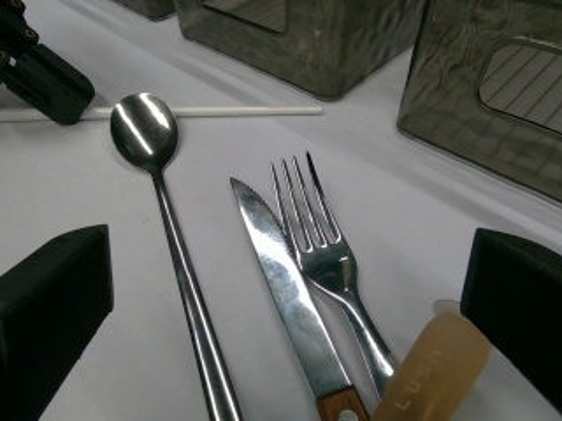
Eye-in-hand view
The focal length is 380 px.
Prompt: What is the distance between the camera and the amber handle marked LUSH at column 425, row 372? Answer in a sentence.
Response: The estimated depth of the amber handle marked LUSH at column 425, row 372 from the camera is 0.11 m.

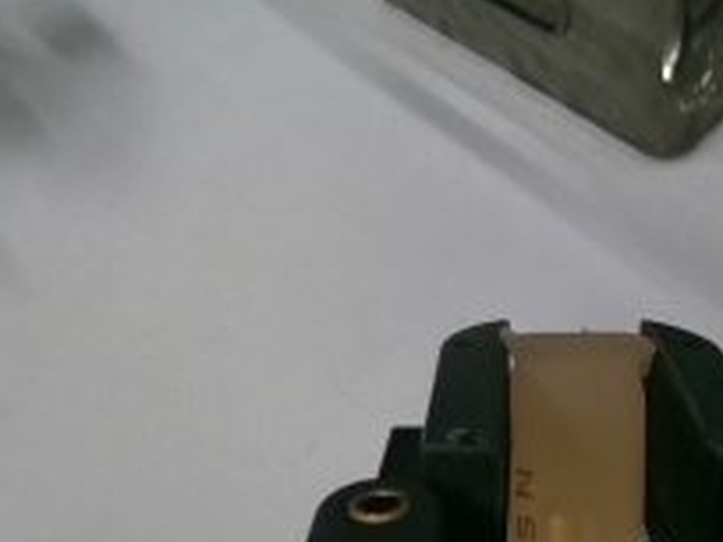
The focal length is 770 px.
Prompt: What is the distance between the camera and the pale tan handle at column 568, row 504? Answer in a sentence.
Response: The estimated depth of the pale tan handle at column 568, row 504 from the camera is 0.09 m.

